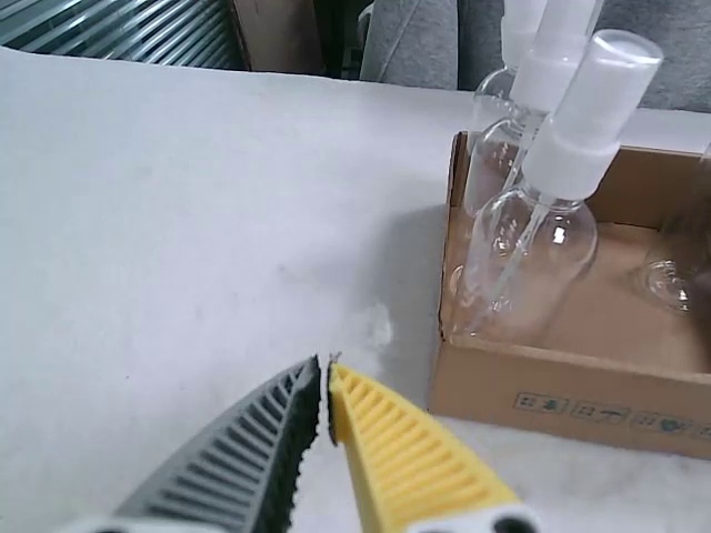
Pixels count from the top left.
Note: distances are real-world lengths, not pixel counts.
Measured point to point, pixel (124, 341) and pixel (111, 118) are twenty-one centimetres apart.
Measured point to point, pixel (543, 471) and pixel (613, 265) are thirteen centimetres apart.
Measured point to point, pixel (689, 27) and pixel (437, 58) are eighteen centimetres apart.
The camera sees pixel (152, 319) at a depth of twenty-four centimetres.
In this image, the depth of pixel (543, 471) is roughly twenty centimetres.
